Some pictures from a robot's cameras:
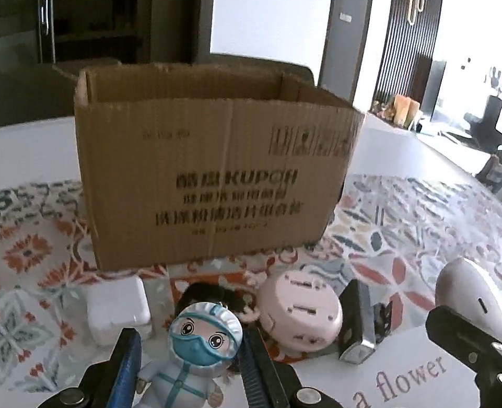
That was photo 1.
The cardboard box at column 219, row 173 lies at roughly 24.0 cm from the camera.
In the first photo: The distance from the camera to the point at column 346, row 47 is 324.5 cm.
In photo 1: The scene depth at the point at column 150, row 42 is 145.7 cm.
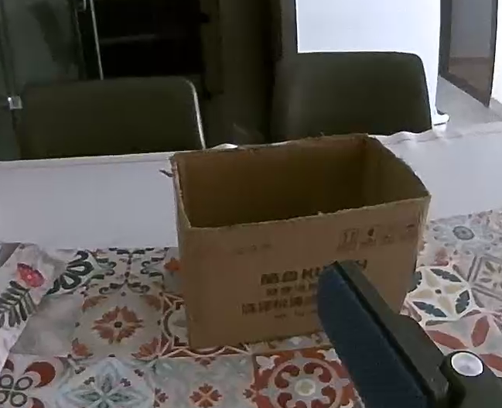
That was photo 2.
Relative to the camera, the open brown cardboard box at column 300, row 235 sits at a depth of 40.9 cm.
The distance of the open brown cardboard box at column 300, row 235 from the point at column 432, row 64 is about 161.1 cm.
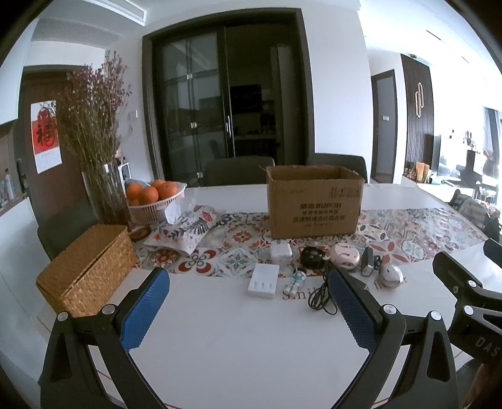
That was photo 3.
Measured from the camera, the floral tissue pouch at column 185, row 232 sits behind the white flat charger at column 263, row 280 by 9.8 cm.
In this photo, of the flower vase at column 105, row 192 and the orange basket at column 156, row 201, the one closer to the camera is the flower vase.
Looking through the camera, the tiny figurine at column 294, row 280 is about 32.3 cm away.
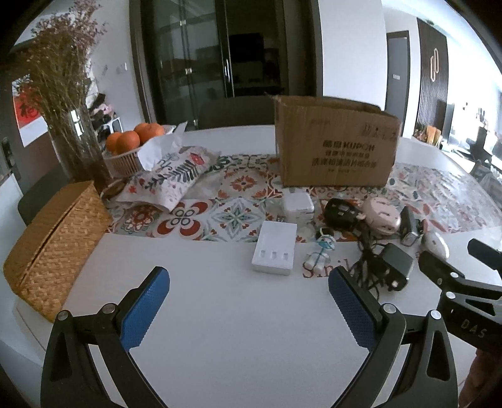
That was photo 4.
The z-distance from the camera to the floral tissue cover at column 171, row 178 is 32.0 cm.
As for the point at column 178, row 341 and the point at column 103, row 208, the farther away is the point at column 103, row 208.
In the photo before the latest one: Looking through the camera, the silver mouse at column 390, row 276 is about 28.2 cm away.
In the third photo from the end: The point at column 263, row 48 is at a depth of 182.5 cm.
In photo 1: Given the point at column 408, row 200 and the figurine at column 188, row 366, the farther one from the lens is the point at column 408, row 200.
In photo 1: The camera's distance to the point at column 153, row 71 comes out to 30.6 cm.
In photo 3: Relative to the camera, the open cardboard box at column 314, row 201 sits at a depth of 42.4 cm.
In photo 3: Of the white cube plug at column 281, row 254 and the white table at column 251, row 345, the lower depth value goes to the white table.
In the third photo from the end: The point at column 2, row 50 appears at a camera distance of 157.7 cm.
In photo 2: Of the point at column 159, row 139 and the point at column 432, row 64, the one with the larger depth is the point at column 432, row 64.
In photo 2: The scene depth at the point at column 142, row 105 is 88.7 cm.
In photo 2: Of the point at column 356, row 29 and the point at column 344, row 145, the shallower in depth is the point at column 344, row 145.
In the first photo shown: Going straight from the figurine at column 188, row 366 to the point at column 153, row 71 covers 29.9 cm.
